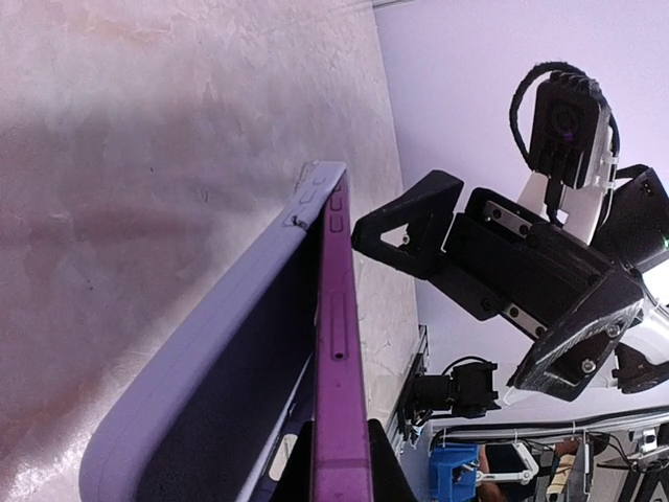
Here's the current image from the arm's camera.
Estimate the camera's range to pixel (545, 48). Report lengths in inches. Answer: 23.5
is pixel (117, 137) closer than 6.6 inches to the camera
Answer yes or no. Answer: Yes
Compute the norm of the vector from pixel (122, 268) to pixel (374, 443). Report lengths in inches. Answer: 4.3
Okay, pixel (422, 99) versus pixel (29, 294): which one's closer to the camera? Answer: pixel (29, 294)
